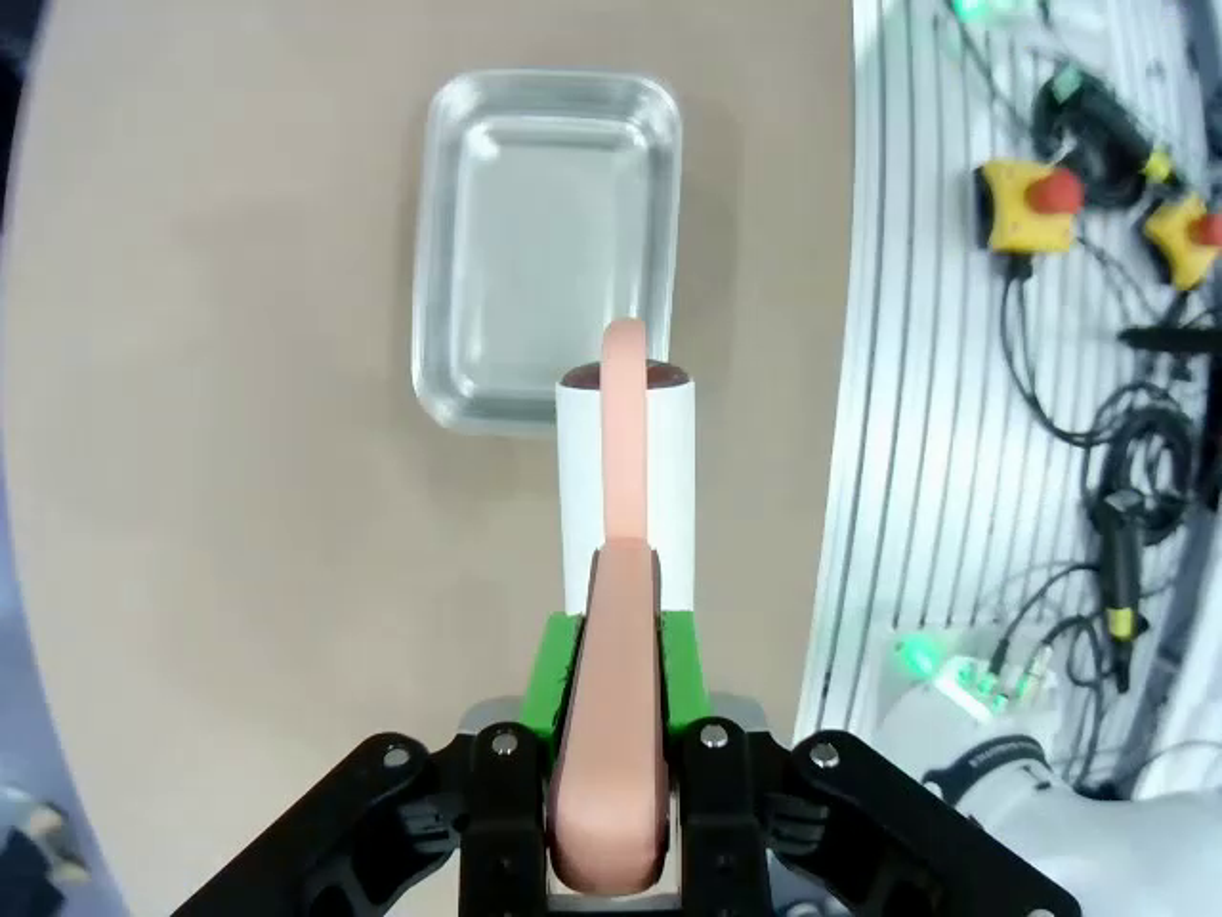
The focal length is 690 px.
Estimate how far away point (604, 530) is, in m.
0.179
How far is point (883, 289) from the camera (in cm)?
54.6
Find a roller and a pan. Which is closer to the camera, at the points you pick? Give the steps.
Roller: at (629, 469), depth ≈ 17.6 cm
Pan: at (545, 237), depth ≈ 34.1 cm
Compare the depths: 17.6 < 34.1
Answer: roller
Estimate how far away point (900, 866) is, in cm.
8.1
